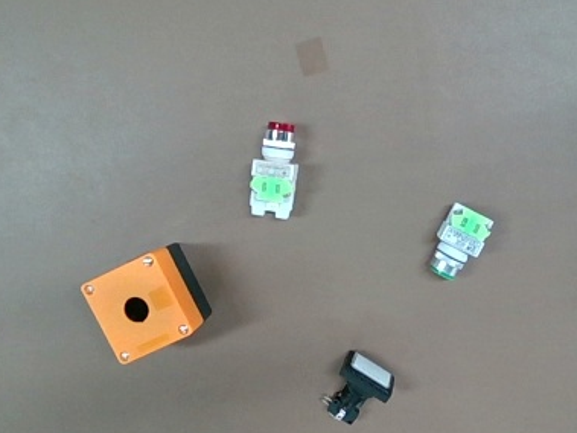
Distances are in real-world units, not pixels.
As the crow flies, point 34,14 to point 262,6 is 21 centimetres.
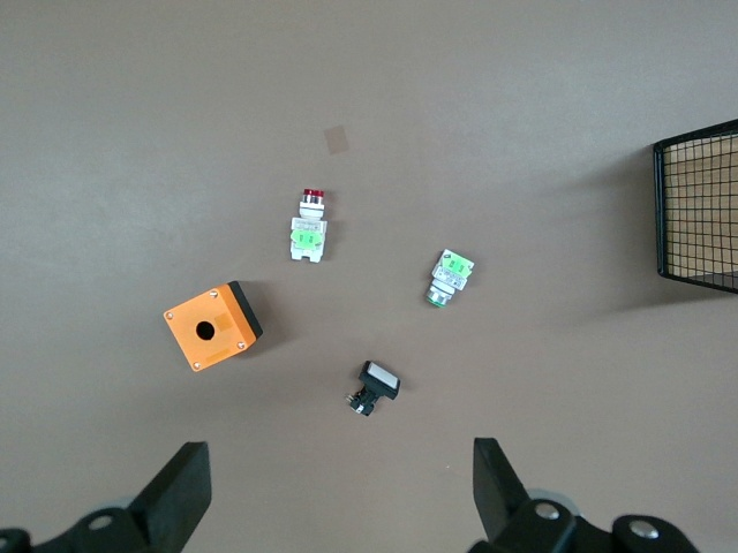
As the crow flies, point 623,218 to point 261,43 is 47 centimetres.
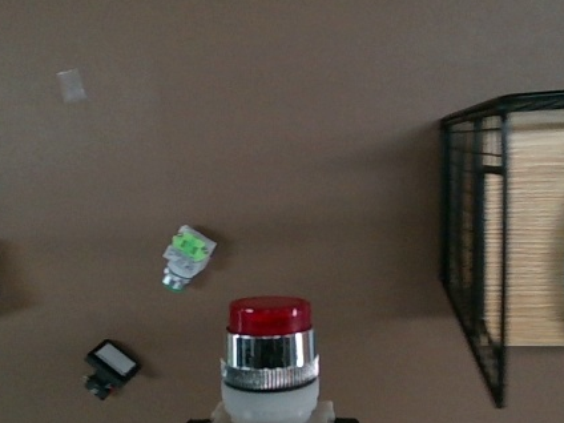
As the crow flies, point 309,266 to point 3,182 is 34 centimetres.
